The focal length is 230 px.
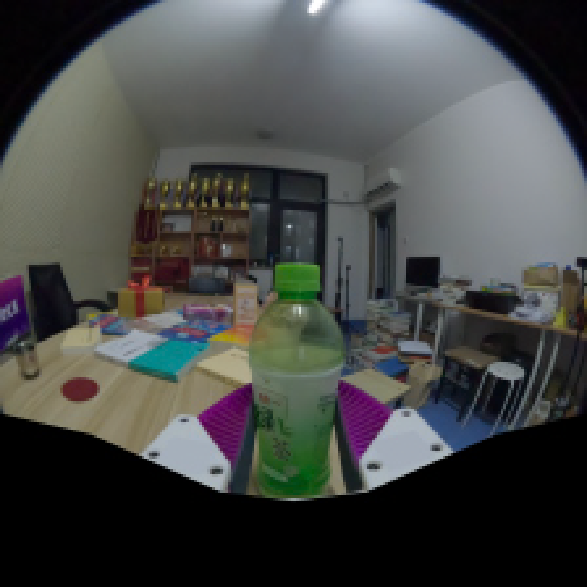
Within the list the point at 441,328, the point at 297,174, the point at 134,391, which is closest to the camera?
the point at 134,391

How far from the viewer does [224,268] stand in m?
3.115

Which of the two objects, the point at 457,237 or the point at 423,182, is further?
the point at 423,182

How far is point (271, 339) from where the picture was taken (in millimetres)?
108

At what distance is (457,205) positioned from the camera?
182.1 centimetres

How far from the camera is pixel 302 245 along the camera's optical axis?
12.177 ft

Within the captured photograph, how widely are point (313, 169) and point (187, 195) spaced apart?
2.124 metres

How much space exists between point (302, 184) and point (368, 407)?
395.4 centimetres

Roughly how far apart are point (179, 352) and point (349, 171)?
422.2 cm

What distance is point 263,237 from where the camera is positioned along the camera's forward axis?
11.551ft

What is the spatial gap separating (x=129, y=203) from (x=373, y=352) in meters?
3.481

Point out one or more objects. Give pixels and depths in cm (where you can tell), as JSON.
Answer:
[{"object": "green cap", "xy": [297, 279], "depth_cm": 11.3}, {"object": "small red disc", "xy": [82, 389]}, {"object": "table", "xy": [119, 399], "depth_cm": 25.1}, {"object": "orange container", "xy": [140, 297], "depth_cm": 72.7}, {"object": "white chair", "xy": [496, 376]}, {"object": "bottle", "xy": [294, 394], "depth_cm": 10.3}]

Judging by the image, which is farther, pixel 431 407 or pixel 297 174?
pixel 297 174

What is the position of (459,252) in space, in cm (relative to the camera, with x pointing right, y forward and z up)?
(169.3, 187.0, 40.4)

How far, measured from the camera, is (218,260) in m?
3.206

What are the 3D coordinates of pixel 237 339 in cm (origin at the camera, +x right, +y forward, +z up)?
(-15.5, 59.5, -12.7)

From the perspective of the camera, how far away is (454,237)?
1925 millimetres

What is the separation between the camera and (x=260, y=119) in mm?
2403
